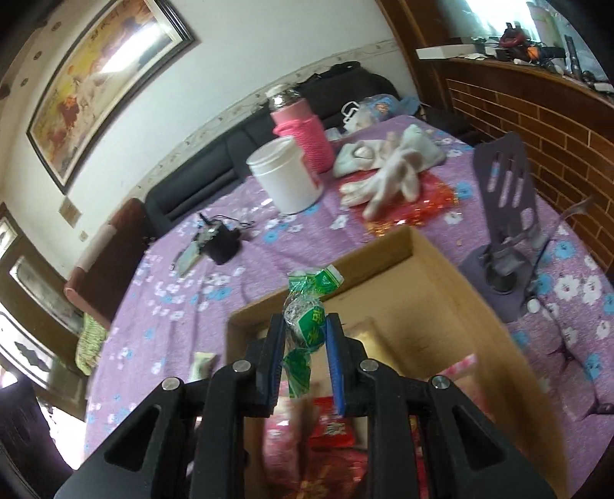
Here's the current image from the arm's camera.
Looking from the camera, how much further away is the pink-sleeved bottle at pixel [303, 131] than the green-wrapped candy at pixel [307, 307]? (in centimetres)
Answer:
24.9 centimeters
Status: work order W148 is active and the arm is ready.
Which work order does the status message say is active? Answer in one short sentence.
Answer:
The active work order is W148.
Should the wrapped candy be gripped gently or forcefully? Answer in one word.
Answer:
Gently
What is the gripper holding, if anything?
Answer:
A green-wrapped candy
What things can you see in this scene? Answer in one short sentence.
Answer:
There is a cardboard box with wrapped items, a white jar, a pink bottle, gloves, a dark slotted stand, a sofa and a framed picture.
